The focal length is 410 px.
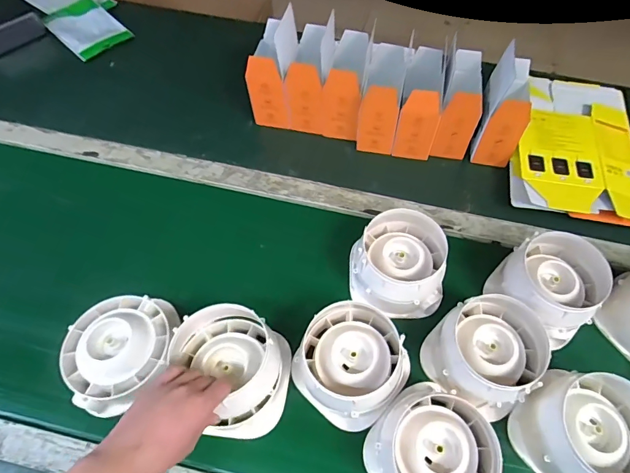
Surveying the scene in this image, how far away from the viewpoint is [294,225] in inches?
26.16

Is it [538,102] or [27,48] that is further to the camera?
[27,48]

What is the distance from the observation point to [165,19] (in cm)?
88.8

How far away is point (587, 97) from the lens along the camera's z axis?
0.719m

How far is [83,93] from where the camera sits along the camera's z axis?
33.18 inches

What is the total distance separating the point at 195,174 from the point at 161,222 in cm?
10.8

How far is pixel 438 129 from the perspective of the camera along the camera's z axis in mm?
655

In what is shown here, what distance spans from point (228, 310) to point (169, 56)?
1.978 ft

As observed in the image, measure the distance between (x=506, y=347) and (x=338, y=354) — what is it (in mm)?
211

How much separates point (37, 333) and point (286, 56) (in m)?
0.537

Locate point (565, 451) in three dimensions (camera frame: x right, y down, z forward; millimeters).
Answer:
(268, 230, 419)

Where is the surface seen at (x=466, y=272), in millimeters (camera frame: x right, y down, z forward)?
(237, 56, 623)

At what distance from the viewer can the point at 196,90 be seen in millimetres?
820

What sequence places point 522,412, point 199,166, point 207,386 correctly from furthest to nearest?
point 199,166, point 522,412, point 207,386

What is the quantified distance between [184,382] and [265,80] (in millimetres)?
479

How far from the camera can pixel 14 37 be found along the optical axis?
0.868 m

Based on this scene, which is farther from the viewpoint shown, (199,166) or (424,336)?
(199,166)

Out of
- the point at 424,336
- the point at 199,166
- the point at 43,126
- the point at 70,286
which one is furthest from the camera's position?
the point at 43,126

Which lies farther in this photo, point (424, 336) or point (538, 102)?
point (538, 102)

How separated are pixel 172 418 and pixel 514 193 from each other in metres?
0.580

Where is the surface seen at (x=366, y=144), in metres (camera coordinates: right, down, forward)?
(0.092, -0.161, 0.715)

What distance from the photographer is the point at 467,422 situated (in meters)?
0.477

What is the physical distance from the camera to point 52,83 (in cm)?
84.8
